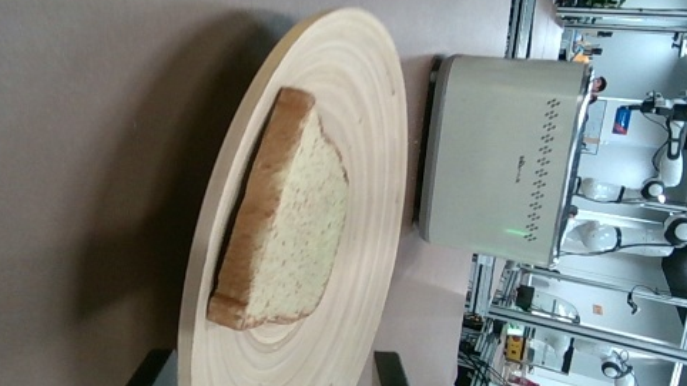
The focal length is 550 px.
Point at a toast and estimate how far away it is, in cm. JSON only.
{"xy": [290, 221], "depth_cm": 28.3}
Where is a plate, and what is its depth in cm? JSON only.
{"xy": [317, 383], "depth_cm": 39.9}
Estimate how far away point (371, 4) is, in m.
0.463
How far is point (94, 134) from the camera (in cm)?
21.3
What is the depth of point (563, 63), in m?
0.629
